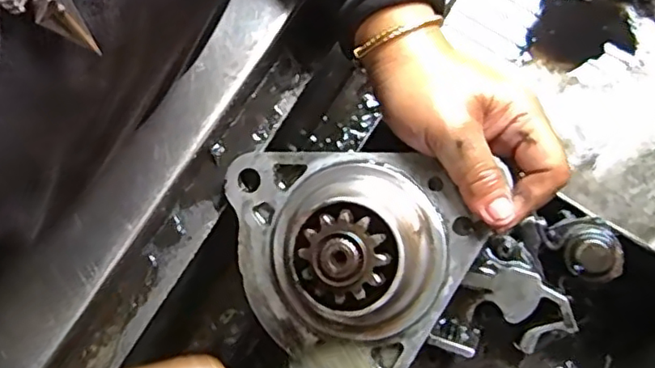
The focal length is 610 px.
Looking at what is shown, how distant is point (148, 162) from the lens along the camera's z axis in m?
0.33

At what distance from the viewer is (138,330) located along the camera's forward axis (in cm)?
34.4

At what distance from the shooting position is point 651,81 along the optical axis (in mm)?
580

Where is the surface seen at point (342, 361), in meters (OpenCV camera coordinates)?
(0.007, 0.088, 0.310)

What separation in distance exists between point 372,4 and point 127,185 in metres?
0.17

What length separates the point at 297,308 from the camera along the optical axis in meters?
0.33

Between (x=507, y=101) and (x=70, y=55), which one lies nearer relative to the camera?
(x=70, y=55)

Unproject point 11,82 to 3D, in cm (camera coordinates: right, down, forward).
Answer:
(-9.0, -2.9, 16.8)

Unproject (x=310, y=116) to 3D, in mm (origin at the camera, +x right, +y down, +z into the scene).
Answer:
(-16, -63, 558)

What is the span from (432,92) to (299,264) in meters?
0.11

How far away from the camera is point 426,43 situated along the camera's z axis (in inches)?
12.71

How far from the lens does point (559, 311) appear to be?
1.142 feet

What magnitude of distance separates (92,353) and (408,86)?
228mm

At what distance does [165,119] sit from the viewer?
1.110 ft

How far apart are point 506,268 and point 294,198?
0.420ft

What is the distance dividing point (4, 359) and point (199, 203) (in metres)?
0.13

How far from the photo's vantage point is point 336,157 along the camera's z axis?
0.33 m

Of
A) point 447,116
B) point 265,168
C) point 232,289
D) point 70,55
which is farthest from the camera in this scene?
point 232,289

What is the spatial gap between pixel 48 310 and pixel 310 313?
13.7 cm

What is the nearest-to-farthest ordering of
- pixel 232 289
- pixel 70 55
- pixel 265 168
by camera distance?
pixel 70 55 < pixel 265 168 < pixel 232 289

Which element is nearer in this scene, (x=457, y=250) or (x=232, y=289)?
(x=457, y=250)

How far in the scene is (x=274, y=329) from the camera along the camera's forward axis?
33.9cm

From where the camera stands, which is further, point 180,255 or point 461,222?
point 180,255
